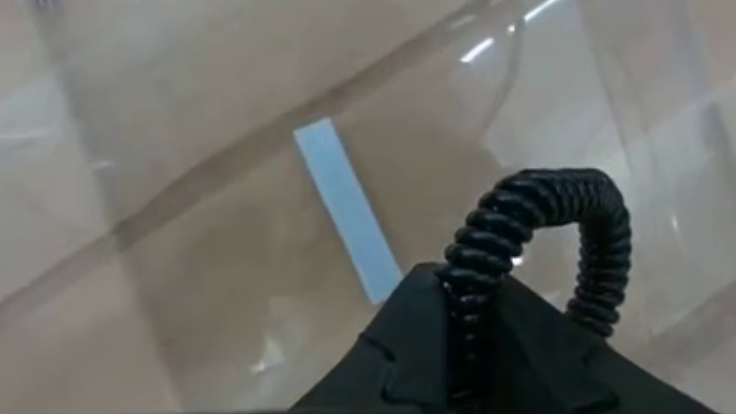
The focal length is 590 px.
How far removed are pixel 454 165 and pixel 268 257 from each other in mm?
49

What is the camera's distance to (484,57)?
138mm

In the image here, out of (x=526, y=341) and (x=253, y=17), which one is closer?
(x=526, y=341)

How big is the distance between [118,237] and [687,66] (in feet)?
0.466

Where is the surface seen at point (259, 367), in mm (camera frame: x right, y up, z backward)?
(-25, -38, -144)

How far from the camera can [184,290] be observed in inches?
5.64

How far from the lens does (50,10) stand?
0.139 m

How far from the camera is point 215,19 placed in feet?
0.455

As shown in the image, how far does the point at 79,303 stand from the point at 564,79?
0.413ft

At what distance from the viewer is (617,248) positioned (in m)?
0.112

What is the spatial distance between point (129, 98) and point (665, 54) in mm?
128

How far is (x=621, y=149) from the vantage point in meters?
0.139

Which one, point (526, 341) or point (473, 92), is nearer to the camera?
point (526, 341)

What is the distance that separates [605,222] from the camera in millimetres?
110

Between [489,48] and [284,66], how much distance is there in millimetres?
48

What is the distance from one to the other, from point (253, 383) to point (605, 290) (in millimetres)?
84

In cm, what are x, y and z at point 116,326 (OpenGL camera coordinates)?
(-5.9, -2.8, -14.4)

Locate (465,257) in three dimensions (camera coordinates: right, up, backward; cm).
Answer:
(1.6, -0.8, -9.5)

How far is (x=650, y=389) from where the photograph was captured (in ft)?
0.206

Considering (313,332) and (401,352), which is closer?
(401,352)

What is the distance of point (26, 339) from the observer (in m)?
0.145
